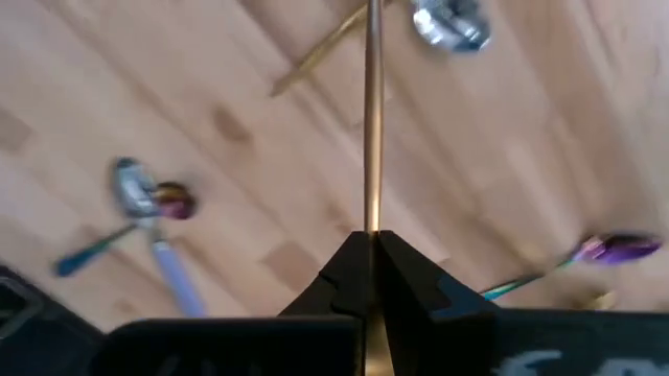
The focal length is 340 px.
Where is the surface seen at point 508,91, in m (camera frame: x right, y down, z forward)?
(0.122, -0.071, 0.246)

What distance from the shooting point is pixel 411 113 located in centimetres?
25.3

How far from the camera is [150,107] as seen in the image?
250mm

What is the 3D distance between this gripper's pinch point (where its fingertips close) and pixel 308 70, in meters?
0.170

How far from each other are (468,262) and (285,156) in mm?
188

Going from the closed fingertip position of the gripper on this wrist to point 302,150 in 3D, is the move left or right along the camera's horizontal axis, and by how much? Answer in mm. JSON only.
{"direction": "left", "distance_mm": 40}

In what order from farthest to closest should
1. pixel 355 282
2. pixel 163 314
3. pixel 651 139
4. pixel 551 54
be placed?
1. pixel 163 314
2. pixel 651 139
3. pixel 551 54
4. pixel 355 282

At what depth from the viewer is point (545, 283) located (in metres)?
0.315

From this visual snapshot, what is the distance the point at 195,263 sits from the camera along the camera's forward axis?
1.003 ft

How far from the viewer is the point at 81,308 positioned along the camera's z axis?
326 millimetres

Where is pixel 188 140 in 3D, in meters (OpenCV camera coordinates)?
(-0.117, -0.037, 0.260)

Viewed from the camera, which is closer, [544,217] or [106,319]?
[544,217]

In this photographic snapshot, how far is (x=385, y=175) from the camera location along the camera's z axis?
0.273m

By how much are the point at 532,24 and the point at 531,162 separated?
10.1cm

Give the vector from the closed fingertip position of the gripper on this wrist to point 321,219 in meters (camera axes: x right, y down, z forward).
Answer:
(-0.027, 0.008, 0.179)

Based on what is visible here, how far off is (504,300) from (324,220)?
0.625ft

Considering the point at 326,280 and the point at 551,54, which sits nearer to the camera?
the point at 326,280

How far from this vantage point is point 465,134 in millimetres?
259

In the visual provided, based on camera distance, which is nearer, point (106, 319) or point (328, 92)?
point (328, 92)

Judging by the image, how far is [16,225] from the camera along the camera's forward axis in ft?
0.947

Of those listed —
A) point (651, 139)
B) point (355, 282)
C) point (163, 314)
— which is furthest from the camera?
point (163, 314)

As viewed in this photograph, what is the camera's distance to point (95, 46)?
23.3 cm

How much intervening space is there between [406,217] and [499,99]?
116 millimetres

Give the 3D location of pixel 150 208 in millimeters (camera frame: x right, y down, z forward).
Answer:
(-159, 16, 282)

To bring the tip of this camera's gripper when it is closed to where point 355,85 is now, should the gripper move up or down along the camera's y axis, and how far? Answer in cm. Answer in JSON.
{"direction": "up", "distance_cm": 9.3}

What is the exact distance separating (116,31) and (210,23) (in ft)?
0.214

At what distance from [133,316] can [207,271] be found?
9.9 cm
